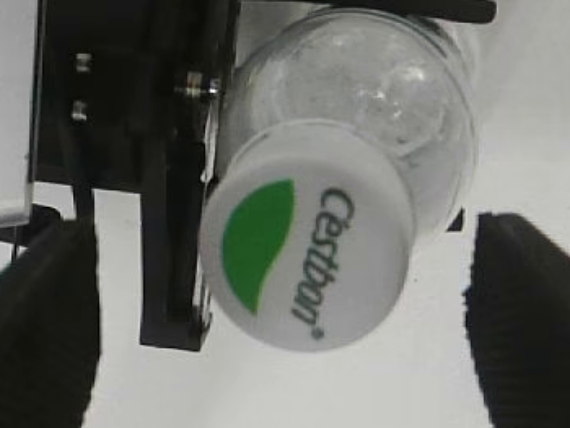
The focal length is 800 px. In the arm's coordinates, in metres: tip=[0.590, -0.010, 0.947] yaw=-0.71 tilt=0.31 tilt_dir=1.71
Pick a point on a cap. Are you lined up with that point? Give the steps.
Cap: at (306, 240)
Spot straight below the gripper: (285, 277)
Gap right in the picture ≈ 0.004 m
Gap up in the picture ≈ 0.009 m
Picture right, in the arm's axes = (cos(yaw), sin(yaw)) = (cos(-0.71), sin(-0.71)) = (0.758, -0.652)
Picture up, in the arm's axes = (-sin(yaw), cos(yaw)) = (0.652, 0.758)
Move = gap right × picture right + gap up × picture up = 0.004 × (0.758, -0.652) + 0.009 × (0.652, 0.758) = (0.009, 0.004) m
New position = tip + move = (0.590, -0.010) + (0.009, 0.004) = (0.599, -0.006) m
Distance to move = √(0.009² + 0.004²) = 0.010 m
Lined up (within 0.02 m)? 0.010 < 0.02, so yes
